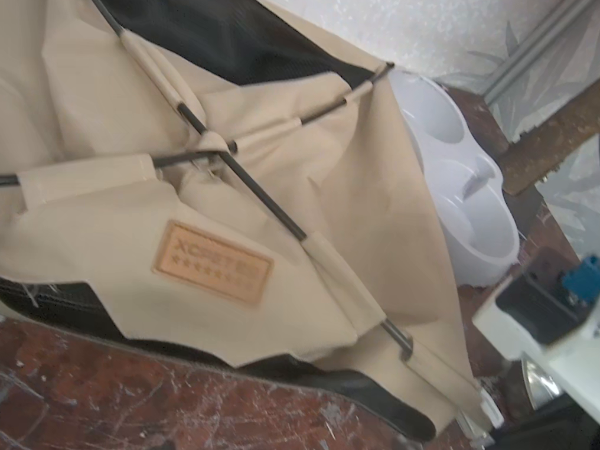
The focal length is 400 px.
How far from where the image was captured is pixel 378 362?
0.825ft

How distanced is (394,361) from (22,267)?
215 mm

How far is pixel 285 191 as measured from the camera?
0.34 m

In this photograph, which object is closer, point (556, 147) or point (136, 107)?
point (136, 107)

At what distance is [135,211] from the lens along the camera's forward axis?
0.663 feet

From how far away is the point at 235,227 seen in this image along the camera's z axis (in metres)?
0.24

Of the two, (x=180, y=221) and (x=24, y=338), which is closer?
(x=180, y=221)

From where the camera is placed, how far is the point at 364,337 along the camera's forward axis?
261 millimetres

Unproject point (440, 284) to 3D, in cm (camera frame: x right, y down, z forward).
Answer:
(10.7, 4.3, 30.9)

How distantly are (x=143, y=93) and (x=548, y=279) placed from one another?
29.6 centimetres

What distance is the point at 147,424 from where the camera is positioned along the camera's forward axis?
238mm

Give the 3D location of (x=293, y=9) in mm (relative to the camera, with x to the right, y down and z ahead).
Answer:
(-10, -287, 577)

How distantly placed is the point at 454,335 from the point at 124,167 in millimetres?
236

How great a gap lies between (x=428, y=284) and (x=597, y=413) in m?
0.14

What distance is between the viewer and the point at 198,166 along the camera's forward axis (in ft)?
0.85

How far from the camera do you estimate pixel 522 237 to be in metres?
0.58

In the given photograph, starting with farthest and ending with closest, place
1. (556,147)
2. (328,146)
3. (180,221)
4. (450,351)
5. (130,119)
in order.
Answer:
(556,147), (328,146), (130,119), (450,351), (180,221)

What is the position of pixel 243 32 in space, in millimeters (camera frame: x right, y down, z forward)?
(-64, -200, 447)

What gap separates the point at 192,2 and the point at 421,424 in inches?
16.72

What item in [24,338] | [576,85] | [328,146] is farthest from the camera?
[576,85]

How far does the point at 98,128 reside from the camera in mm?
291

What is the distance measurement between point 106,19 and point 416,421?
0.37 m

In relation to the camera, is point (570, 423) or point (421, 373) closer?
point (570, 423)
